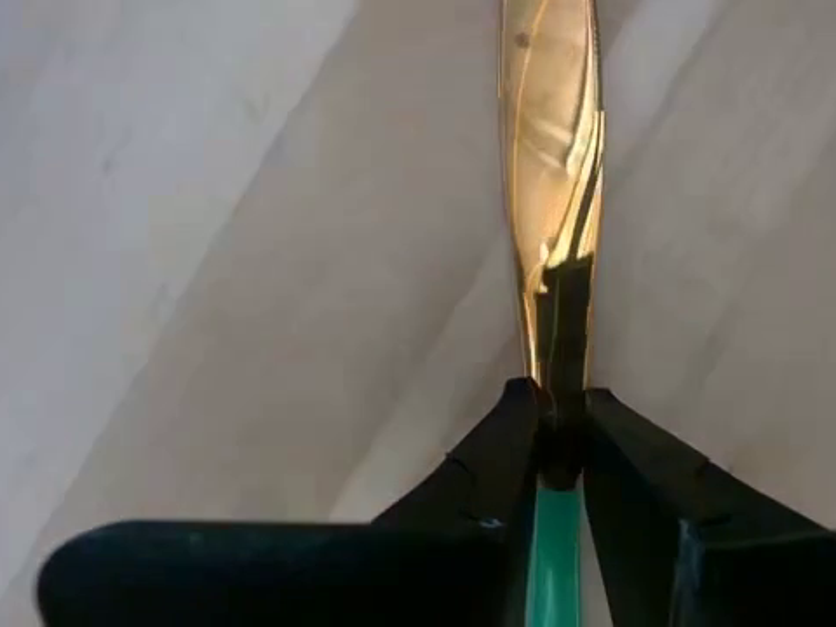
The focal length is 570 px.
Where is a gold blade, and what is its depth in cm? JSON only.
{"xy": [549, 87], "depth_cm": 10.6}
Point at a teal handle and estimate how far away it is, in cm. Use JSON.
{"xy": [554, 563], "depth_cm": 10.5}
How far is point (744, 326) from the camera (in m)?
0.11
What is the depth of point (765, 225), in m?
0.11
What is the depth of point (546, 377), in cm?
10.3
